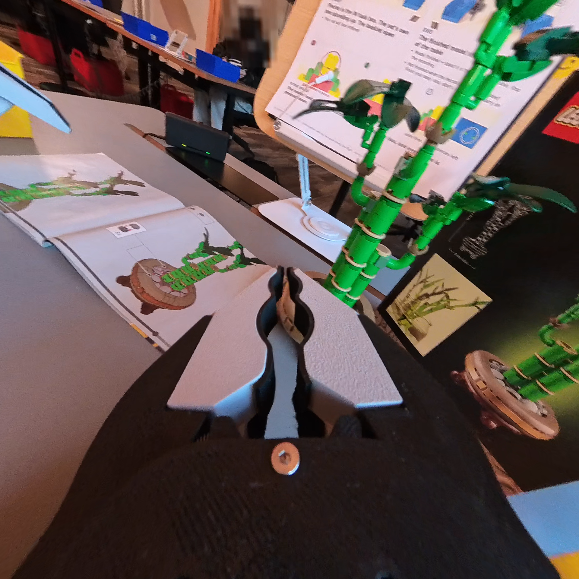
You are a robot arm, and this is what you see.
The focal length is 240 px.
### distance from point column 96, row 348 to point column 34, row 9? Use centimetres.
487.5 centimetres.

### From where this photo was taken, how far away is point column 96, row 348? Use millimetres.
185 millimetres.

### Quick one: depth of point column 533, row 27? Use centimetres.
23.8 centimetres.

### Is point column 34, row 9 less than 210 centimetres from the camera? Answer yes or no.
No.

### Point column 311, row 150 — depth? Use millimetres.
328 millimetres.

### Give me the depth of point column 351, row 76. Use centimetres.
31.4 centimetres.

